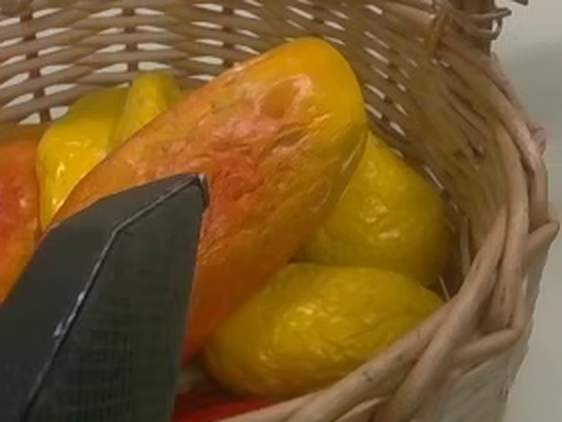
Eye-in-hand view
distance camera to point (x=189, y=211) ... 0.097 m
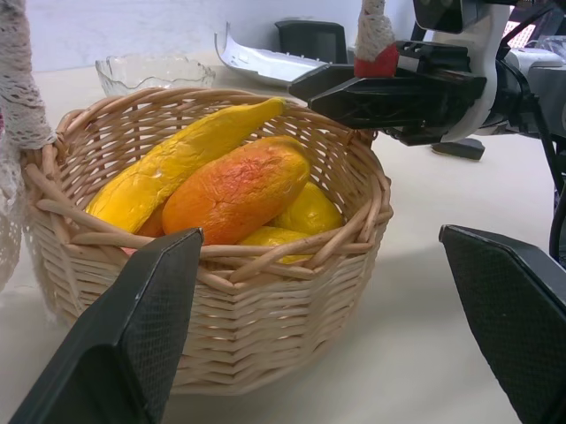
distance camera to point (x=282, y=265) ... 0.129 m
